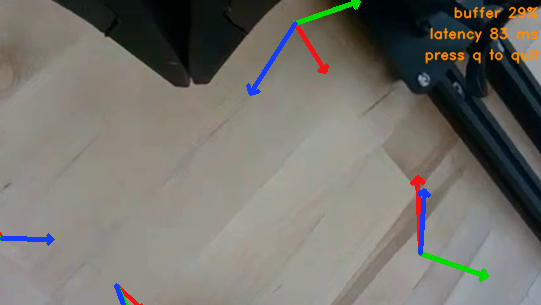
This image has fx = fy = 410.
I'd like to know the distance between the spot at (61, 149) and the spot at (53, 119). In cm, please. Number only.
1.8
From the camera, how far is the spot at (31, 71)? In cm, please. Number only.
21.7
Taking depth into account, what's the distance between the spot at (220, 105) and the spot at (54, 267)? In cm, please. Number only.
13.4
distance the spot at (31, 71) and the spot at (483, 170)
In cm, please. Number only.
33.7
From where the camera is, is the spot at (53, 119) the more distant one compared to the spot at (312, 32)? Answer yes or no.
no
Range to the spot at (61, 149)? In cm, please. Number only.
22.3
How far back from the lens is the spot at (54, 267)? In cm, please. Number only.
22.2
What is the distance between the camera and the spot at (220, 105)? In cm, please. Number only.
26.0
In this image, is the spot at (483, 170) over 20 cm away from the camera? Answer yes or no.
yes
